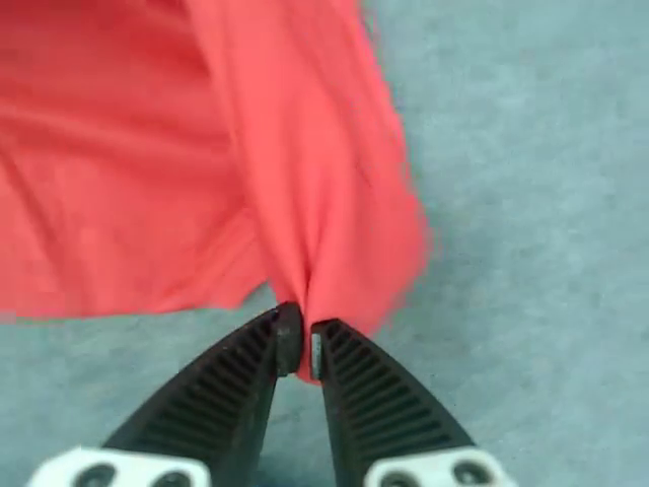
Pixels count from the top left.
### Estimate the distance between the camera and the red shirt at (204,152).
approximately 7.9 in

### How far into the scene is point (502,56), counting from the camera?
approximately 9.3 in

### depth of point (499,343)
approximately 11.3 in

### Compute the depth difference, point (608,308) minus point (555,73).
approximately 2.2 in

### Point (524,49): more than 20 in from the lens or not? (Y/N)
N

